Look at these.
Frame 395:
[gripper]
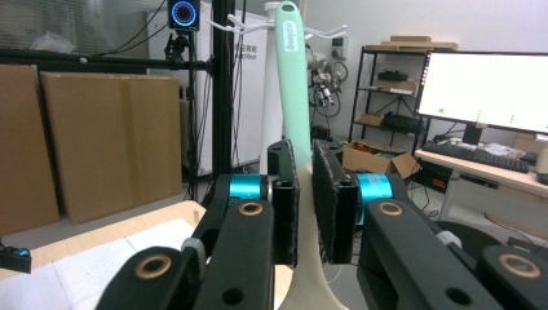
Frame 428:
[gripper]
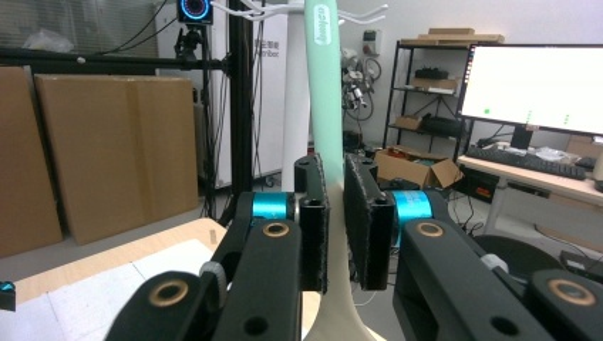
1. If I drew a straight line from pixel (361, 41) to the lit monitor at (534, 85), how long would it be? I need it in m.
2.06 m.
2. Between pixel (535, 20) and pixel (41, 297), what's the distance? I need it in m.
3.02 m.
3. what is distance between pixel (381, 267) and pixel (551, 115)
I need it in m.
1.60 m.
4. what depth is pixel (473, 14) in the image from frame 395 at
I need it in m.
2.30 m.
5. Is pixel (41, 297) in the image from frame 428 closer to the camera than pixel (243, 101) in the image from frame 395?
Yep.
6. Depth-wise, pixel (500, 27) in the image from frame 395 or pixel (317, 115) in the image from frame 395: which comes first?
Pixel (500, 27) in the image from frame 395.
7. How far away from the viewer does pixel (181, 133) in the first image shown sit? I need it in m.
2.21 m.
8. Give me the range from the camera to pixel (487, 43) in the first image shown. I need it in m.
2.27 m.
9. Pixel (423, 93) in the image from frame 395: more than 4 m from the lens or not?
Nope.
